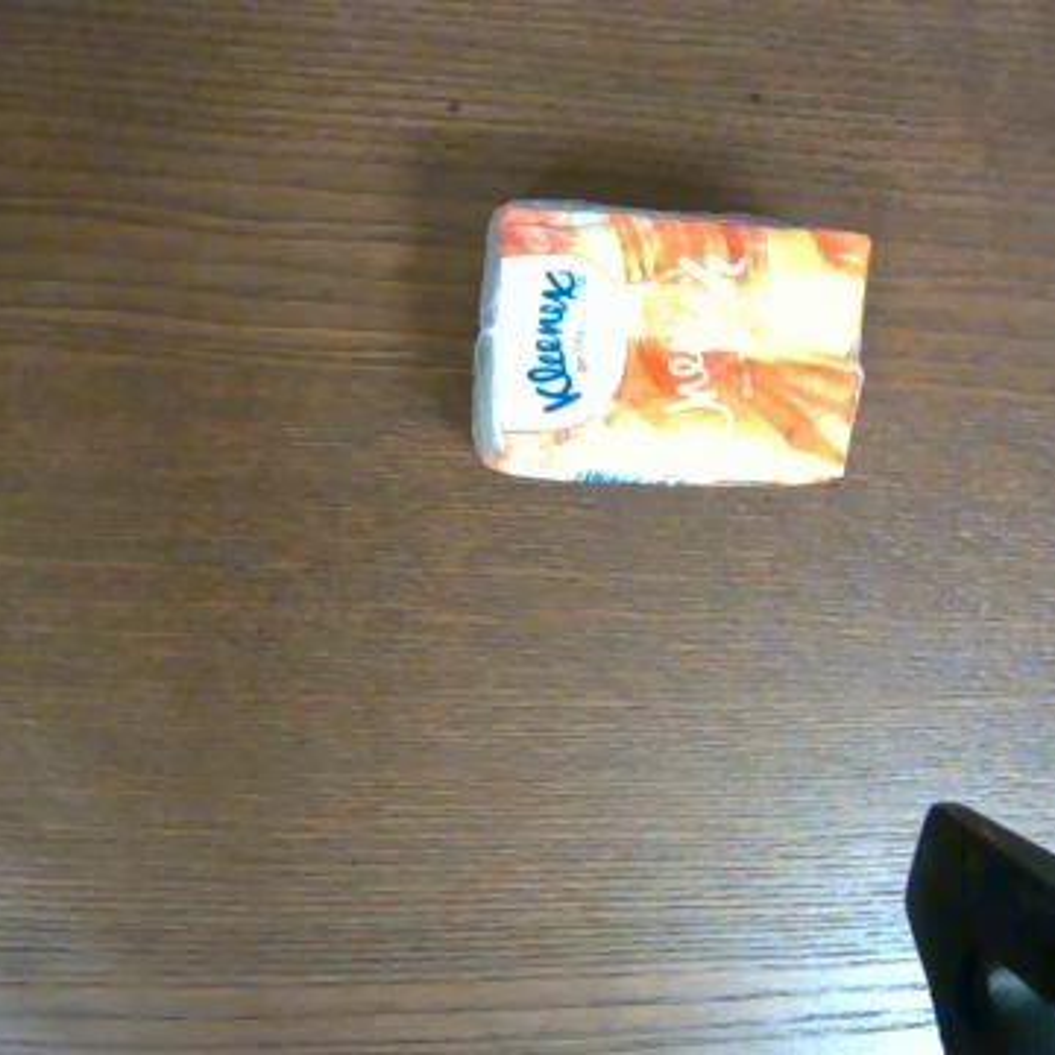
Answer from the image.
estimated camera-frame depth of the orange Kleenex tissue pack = 0.188 m.
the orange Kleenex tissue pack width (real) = 0.052 m.
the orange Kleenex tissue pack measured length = 0.076 m.
